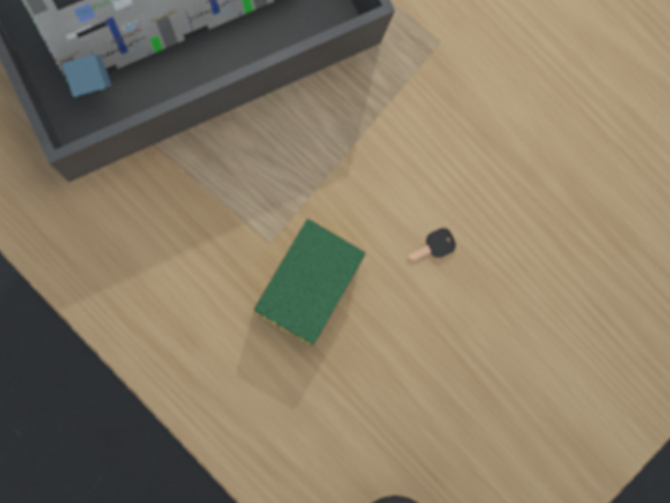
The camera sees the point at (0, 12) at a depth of 28.8 in.
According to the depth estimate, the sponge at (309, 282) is 27.8 in from the camera.
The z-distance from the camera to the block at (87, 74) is 25.9 in.
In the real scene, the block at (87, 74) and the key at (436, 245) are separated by 12.7 in, point to point.
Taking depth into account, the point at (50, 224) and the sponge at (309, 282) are 8.9 in apart.
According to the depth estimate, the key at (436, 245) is 29.5 in from the camera.
